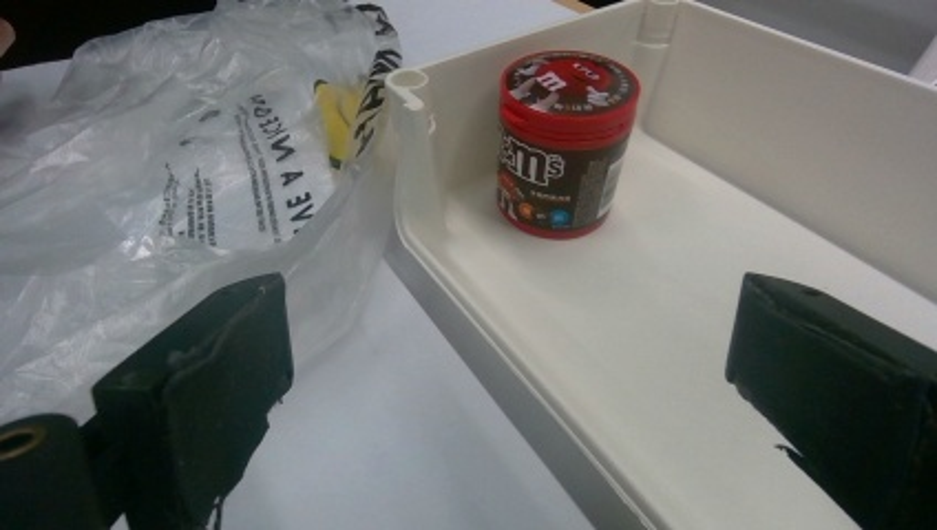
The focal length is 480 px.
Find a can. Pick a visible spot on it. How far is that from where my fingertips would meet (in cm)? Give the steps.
Where the fingertips would meet: pixel (505, 292), depth ≈ 11.2 cm
Can: pixel (571, 91), depth ≈ 21.1 cm
Ahead = object depth − fingertip depth = 21.1 − 11.2 = 9.9 cm
Right of the fingertips ≈ 3.7 cm
Down from the fingertips ≈ -8.3 cm
Total distance = √(ahead² + right² + down²) = √(9.9² + 3.7² + (-8.3)²) = 13.4 cm
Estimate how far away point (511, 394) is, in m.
0.186
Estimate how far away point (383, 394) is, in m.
0.198
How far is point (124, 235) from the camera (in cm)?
21.6
